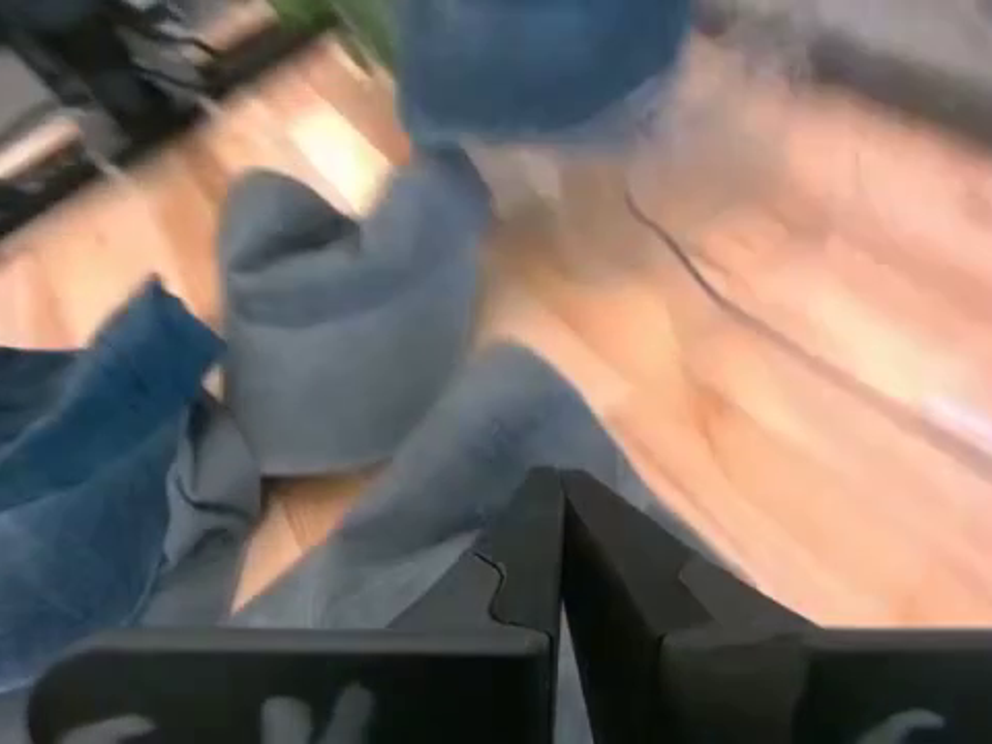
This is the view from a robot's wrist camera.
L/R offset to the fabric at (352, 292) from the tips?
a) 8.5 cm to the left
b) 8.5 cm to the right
a)

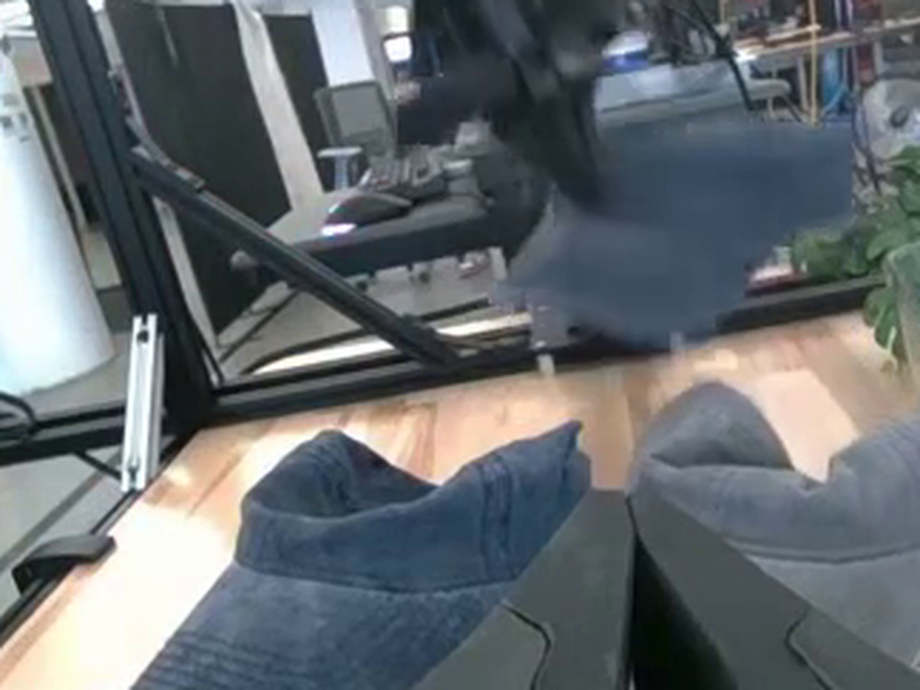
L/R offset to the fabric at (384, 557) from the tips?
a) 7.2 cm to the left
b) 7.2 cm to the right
a)

